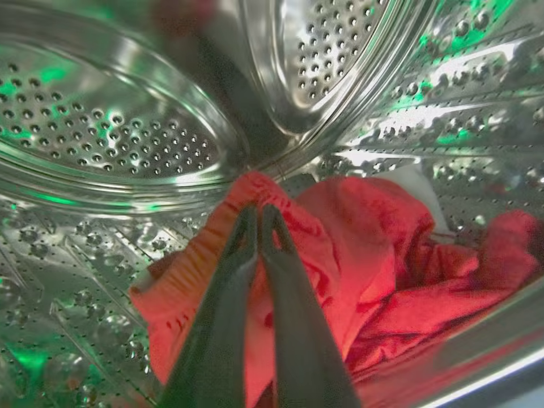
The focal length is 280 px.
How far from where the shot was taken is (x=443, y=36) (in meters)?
0.291

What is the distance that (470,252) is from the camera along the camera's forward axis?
172 mm

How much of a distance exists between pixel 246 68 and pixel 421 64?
20.0 centimetres

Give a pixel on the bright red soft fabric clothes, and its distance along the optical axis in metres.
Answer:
(377, 255), 0.170 metres

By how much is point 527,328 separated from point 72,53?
38.3 cm

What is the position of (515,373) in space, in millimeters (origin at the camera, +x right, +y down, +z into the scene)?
(113, 79, 127)

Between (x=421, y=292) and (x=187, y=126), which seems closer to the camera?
(x=421, y=292)

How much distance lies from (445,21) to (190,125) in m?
0.304

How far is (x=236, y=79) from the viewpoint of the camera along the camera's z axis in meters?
0.304

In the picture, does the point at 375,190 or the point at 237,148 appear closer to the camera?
the point at 375,190

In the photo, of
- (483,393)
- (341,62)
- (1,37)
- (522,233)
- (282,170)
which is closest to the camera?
(483,393)

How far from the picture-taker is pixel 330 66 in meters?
0.318

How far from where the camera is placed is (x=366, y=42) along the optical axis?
308mm

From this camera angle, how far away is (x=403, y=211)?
0.204 meters

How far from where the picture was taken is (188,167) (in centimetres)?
36.9

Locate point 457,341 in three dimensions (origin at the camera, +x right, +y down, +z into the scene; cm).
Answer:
(9.9, 7.4, 14.9)

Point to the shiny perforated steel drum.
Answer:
(77, 124)

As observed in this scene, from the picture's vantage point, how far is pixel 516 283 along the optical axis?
149 mm

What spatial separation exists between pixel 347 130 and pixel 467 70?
14.3 cm
